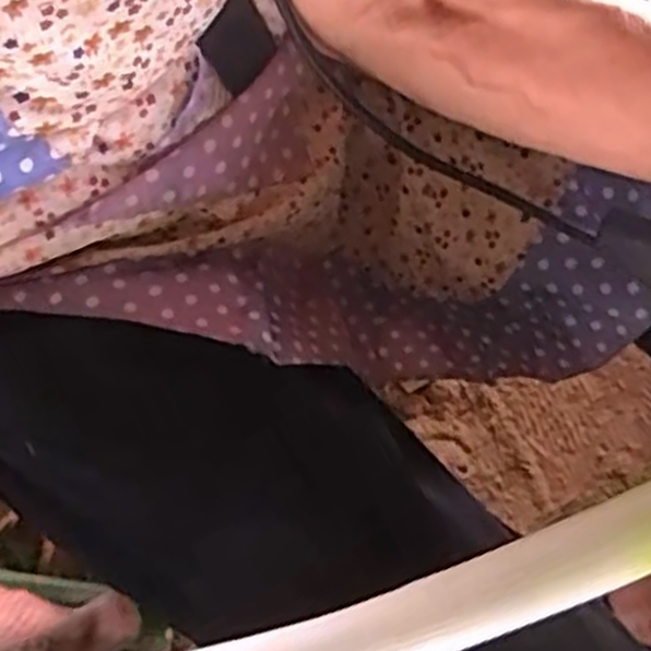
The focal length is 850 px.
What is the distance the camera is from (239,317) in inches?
13.69

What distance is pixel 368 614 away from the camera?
0.28m

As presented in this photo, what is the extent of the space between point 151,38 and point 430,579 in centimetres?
19.7

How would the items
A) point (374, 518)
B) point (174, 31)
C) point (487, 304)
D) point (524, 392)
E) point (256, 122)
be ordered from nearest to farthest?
point (174, 31), point (374, 518), point (256, 122), point (487, 304), point (524, 392)

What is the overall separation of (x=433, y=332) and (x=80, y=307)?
0.659 ft

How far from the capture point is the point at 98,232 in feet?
1.04

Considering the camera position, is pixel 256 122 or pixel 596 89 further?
pixel 256 122

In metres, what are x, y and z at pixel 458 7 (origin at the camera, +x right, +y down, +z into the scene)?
(0.051, -0.123, 0.316)

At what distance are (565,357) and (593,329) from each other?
0.084ft

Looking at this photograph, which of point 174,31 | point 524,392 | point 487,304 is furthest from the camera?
point 524,392

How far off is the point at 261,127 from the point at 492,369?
0.18m

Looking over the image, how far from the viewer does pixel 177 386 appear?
1.059ft

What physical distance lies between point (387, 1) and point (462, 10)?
0.03 meters

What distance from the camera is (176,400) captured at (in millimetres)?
322

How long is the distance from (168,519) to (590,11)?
23.6cm

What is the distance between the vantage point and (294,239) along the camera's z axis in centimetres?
40.6

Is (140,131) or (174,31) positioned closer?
(174,31)

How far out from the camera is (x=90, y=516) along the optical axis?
31.8cm

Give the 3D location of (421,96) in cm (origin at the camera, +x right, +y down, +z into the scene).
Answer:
(3.9, -9.4, 34.0)

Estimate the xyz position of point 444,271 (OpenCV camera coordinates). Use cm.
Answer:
(5.6, -2.6, 40.0)

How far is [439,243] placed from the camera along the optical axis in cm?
39.7

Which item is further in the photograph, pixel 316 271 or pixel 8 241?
pixel 316 271

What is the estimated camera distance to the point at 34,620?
0.929 ft
